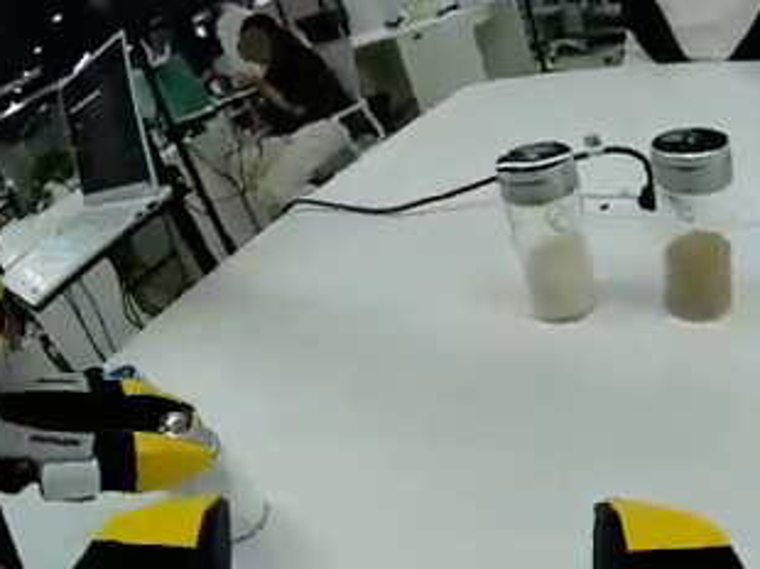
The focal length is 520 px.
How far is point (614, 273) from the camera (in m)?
0.397
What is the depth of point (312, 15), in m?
5.393
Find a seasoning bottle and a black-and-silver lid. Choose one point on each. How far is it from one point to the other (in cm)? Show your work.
Seasoning bottle: at (540, 175), depth ≈ 31.4 cm
Black-and-silver lid: at (692, 158), depth ≈ 26.6 cm
Gap across the image ≈ 8.4 cm
Depth gap = 31.4 - 26.6 = 4.8 cm
Distance = sqrt(gap across the image^2 + depth gap^2) = sqrt(8.4^2 + 4.8^2) = 9.7 cm
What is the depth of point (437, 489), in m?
0.281
